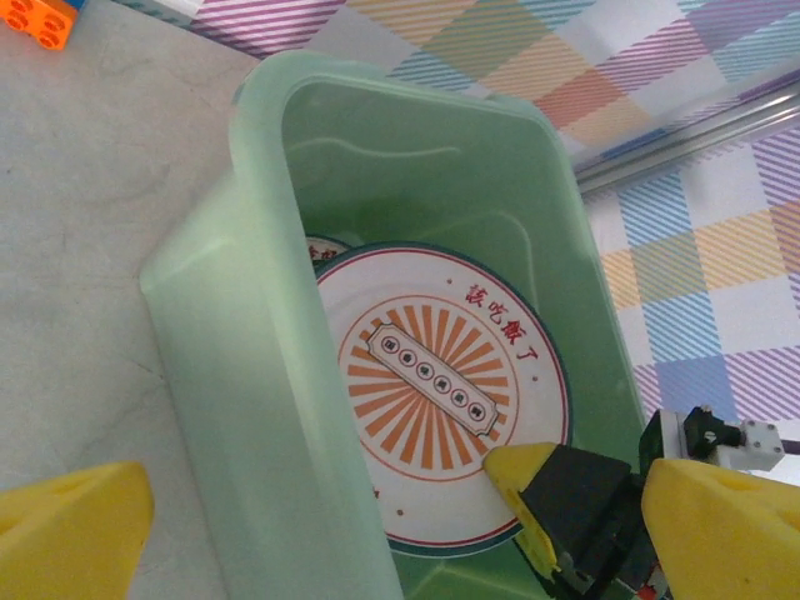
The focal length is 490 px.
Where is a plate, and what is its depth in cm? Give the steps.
Position in the image: (451, 368)
Edge pixels: (418, 246), (498, 542)
Apparent span = sqrt((498 - 418)**2 + (542 - 246)**2) = 307 px
Real span ~ 17.5 cm
Depth = focal length * real span / apparent span = 490 * 17.5 / 307 = 27.9 cm
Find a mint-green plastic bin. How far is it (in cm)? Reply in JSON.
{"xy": [354, 155], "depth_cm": 26.4}
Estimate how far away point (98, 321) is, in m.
0.286
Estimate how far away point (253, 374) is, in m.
0.210
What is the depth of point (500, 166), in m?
0.341
